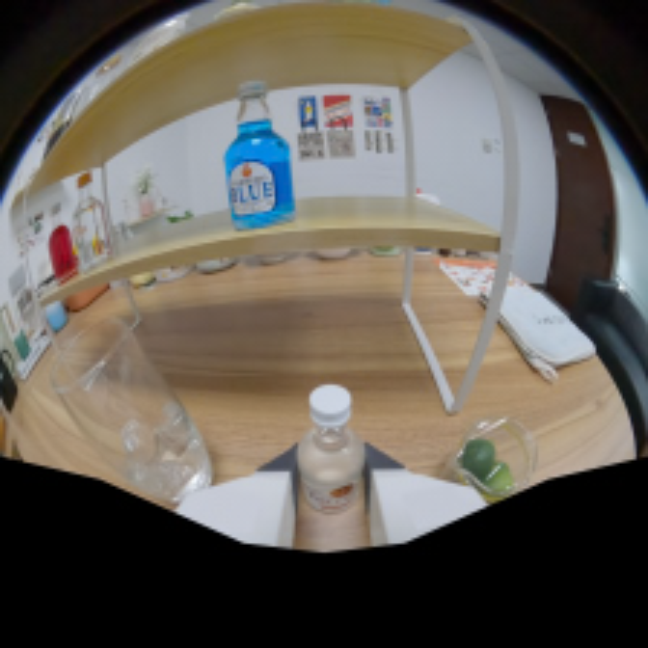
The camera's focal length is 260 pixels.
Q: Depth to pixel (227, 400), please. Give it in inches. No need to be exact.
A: Around 9 in
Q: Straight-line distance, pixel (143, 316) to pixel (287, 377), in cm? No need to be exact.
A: Around 36 cm
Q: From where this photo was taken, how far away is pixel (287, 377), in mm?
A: Around 256 mm
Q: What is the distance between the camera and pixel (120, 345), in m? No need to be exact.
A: Around 0.09 m
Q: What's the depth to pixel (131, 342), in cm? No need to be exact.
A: Around 10 cm
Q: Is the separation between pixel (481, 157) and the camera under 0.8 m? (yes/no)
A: No
